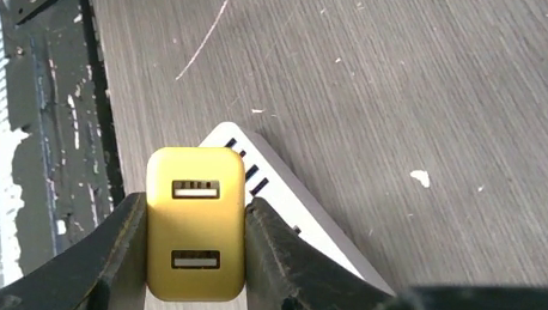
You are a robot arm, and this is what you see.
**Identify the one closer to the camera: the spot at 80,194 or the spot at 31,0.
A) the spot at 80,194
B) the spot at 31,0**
A

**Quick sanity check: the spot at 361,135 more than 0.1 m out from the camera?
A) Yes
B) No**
A

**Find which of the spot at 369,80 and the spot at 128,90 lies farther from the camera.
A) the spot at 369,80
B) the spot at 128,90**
B

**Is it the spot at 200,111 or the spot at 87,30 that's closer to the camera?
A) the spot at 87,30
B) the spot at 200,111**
B

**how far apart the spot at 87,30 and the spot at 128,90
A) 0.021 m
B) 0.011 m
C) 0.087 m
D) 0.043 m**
C

